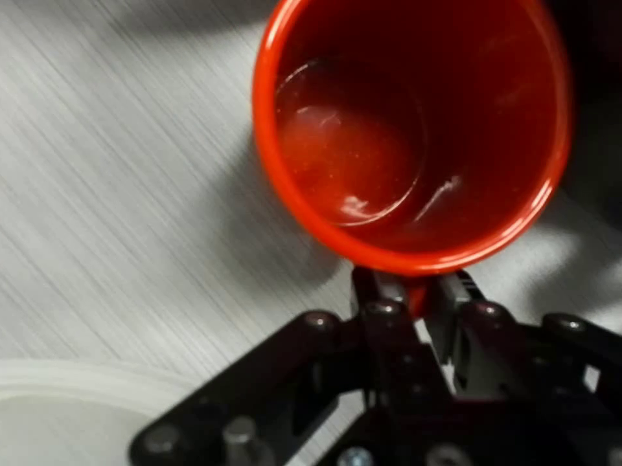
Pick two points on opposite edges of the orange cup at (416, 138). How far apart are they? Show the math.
Actual size ~ 8.8 cm
Edges: (256, 138), (569, 138)
Size in pixels = 569 - 256 = 313 px
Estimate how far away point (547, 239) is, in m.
0.23
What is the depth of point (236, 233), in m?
0.21
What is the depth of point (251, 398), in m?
0.09
